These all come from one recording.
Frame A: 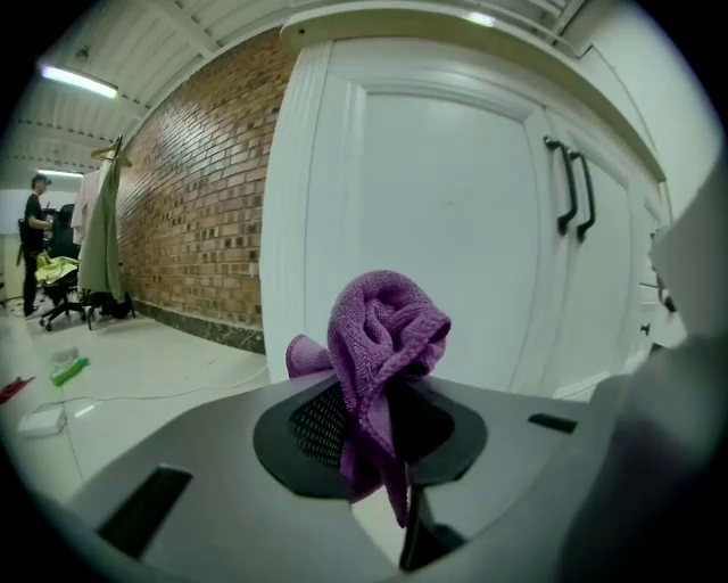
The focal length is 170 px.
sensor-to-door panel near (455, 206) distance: 13.6 centimetres
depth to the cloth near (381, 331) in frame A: 8.7 centimetres
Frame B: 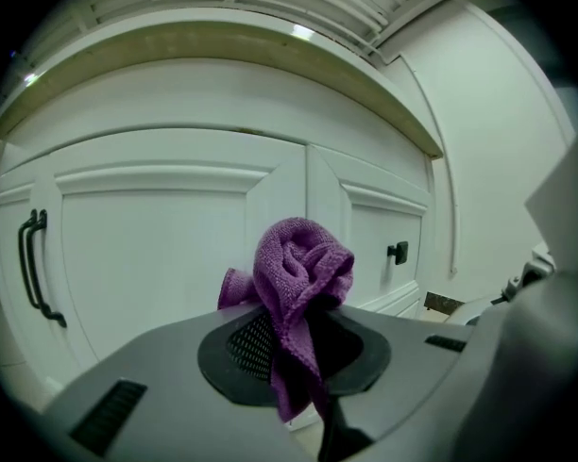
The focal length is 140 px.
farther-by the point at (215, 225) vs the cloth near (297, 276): 2.1 centimetres
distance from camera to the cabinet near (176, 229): 8.7 centimetres
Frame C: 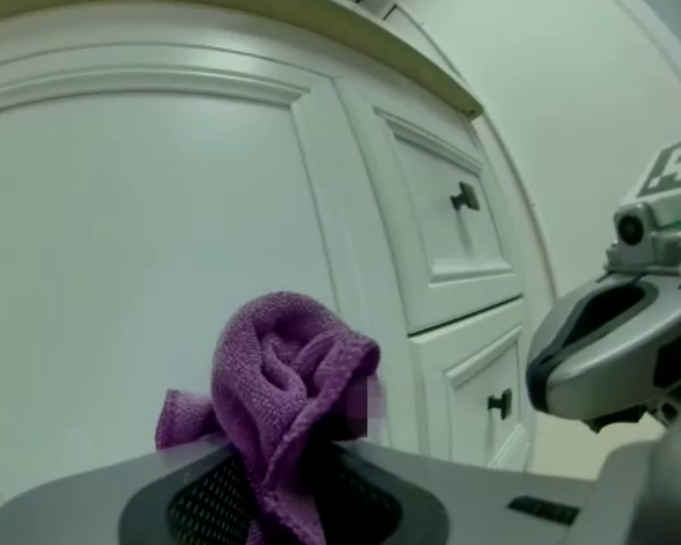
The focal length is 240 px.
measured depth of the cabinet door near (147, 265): 8.5 centimetres
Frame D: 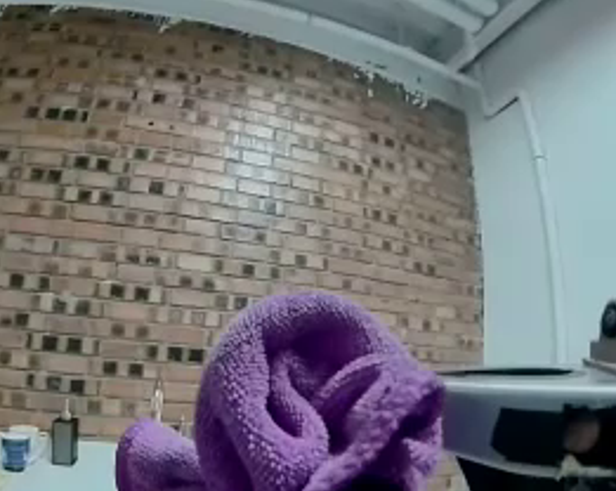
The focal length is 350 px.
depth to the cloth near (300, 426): 7.1 centimetres
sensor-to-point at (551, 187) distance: 133.0 centimetres
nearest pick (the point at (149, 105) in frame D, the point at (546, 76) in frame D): The point at (149, 105) in frame D
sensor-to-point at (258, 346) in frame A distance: 68.9 centimetres
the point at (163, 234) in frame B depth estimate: 8.4 centimetres
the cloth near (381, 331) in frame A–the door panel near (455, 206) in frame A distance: 13.0 centimetres
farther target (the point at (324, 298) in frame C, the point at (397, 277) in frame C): The point at (397, 277) in frame C
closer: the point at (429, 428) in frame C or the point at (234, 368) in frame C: The point at (234, 368) in frame C
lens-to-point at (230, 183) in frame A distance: 62.6 centimetres
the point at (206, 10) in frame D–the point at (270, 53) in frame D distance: 31.9 centimetres
